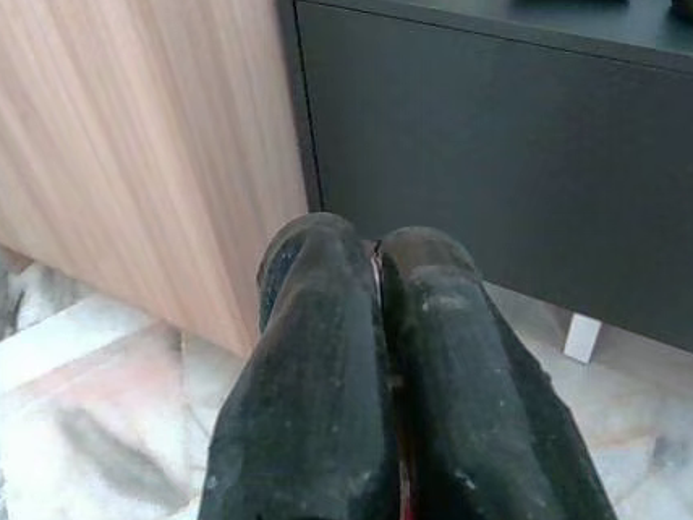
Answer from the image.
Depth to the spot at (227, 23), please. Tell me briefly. About 56.1cm from the camera.
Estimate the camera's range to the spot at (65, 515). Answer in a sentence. That's 85.1cm.
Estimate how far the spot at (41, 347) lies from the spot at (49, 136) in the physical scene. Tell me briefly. Estimated: 46.6cm.
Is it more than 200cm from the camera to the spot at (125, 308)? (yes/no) No.
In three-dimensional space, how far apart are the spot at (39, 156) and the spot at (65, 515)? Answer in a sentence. It's about 46.5cm.
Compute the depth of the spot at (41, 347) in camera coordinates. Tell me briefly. Maybe 104.6cm.
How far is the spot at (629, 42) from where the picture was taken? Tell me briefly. Roughly 46.4cm.
